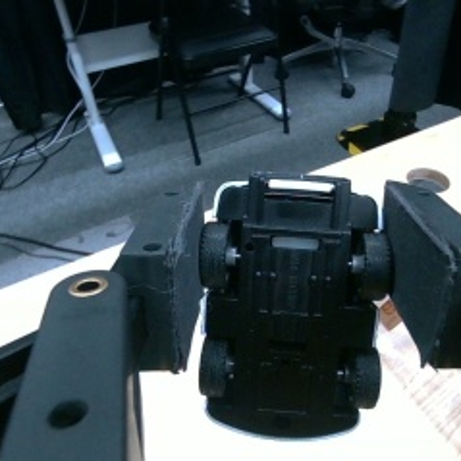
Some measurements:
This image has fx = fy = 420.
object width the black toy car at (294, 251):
4.2 cm
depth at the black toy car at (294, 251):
10.1 cm
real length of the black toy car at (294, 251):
7.0 cm
